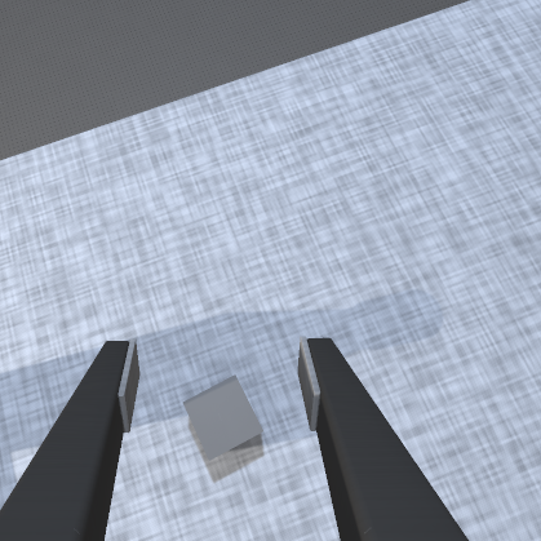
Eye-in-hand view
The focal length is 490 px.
Operator: How far does the hand need to go straight ahead to be even with pixel (222, 337)?
Robot: Approx. 19.8 centimetres.
Operator: Say how far the tool tip is from the block located at (222, 417).
Robot: 21.1 centimetres from the fingertips.
Operator: Relative to the gripper's current aim, how far over and up or down is pixel (451, 357)?
Robot: I'd say 19.3 centimetres to the right and 16.3 centimetres down.
Operator: whats the distance to pixel (242, 305) from the gripper fingers
Robot: About 26.0 centimetres straight-line.
Operator: fingertips to pixel (451, 357), forward component along the gripper's axis only?
Robot: Looks like 18.0 centimetres.
Operator: How far must I translate sideways so my jaws align with pixel (222, 337)?
Robot: 0.9 centimetres to the right to line up with pixel (222, 337).
